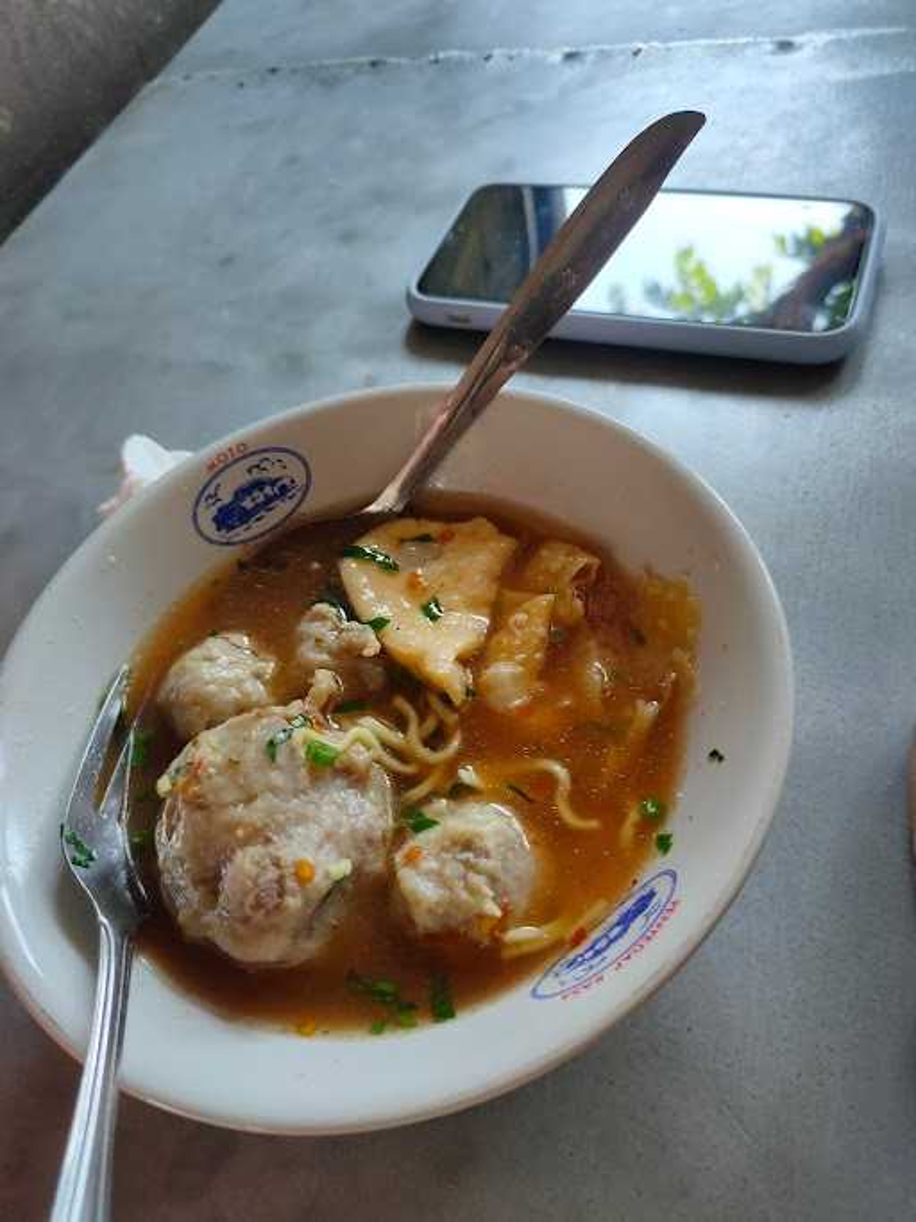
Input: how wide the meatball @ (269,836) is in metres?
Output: The meatball @ (269,836) measures 0.057 metres across.
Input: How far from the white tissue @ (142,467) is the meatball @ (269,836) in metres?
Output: The real-world distance between the meatball @ (269,836) and the white tissue @ (142,467) is approximately 0.178 metres.
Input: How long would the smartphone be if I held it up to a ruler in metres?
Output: Measured end to end, the smartphone is approximately 0.147 metres.
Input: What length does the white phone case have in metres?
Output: In the real world, the longest dimension of the white phone case is about 0.144 metres.
